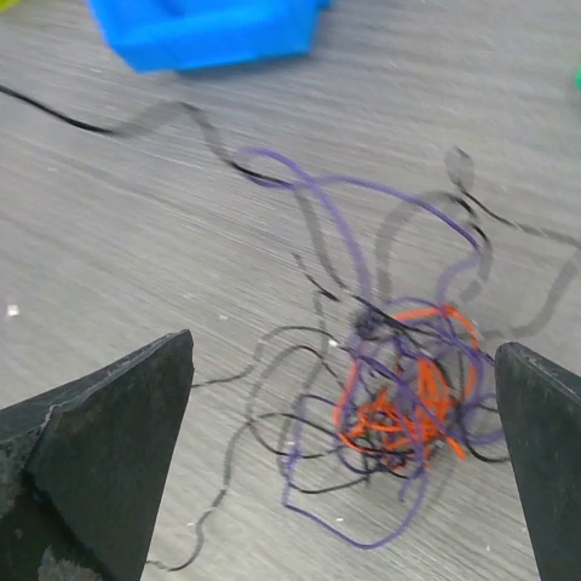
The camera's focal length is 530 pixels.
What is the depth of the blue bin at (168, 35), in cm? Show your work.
Actual size ≈ 15.3 cm
Opposite edges: (104, 36), (311, 36)
Size in the image = 311 - 104 = 207 px
Depth = focal length · actual size / size in the image = 530 · 15.3 / 207 = 39.2 cm
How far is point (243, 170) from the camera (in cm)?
37.4
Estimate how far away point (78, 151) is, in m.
0.445
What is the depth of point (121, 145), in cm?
42.8
